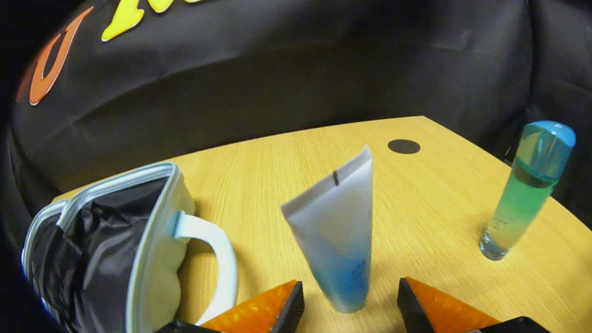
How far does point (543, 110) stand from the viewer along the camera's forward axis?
0.323 m

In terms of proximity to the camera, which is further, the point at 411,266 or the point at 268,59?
the point at 268,59

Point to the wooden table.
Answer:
(442, 213)

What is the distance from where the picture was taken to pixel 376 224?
20.1cm

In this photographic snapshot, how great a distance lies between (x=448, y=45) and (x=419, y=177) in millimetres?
372

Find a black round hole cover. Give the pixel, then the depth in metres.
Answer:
(403,146), 0.326 metres

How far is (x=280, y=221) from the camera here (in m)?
0.228

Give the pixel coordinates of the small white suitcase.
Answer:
(110, 263)

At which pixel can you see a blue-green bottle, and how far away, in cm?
(526, 191), 9.1 cm

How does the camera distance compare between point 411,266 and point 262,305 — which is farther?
point 411,266

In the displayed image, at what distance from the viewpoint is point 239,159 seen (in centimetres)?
37.4

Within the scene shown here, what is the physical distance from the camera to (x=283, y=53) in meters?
0.353

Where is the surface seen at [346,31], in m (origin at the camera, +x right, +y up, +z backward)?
(0.070, 0.274, -0.339)

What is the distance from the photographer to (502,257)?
0.400 ft

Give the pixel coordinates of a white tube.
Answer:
(338, 233)

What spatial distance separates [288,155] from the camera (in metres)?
0.355

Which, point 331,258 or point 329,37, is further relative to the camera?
point 329,37

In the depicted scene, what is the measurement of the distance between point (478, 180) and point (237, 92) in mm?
404

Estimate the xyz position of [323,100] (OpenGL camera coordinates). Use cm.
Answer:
(4.6, 14.1, -41.3)

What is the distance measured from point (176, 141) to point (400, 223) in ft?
1.375

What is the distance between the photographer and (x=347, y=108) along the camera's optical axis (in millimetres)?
430

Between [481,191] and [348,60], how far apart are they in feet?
1.073
